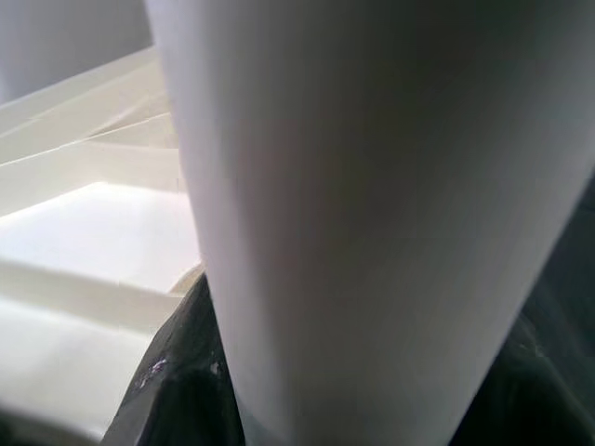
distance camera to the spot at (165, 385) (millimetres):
57
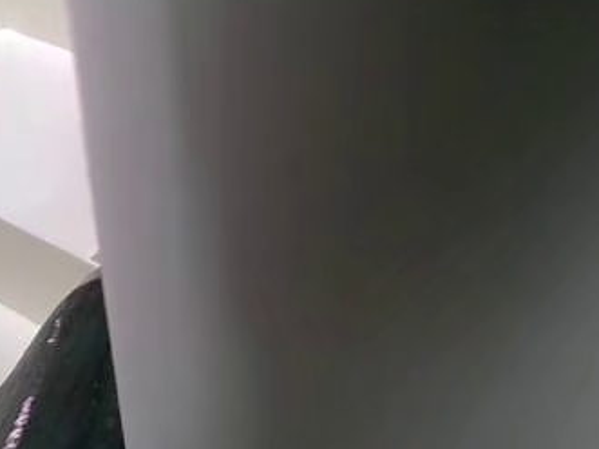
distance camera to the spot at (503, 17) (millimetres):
42
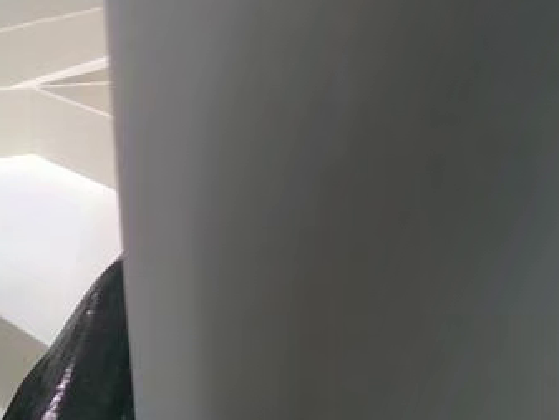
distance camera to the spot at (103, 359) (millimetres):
66
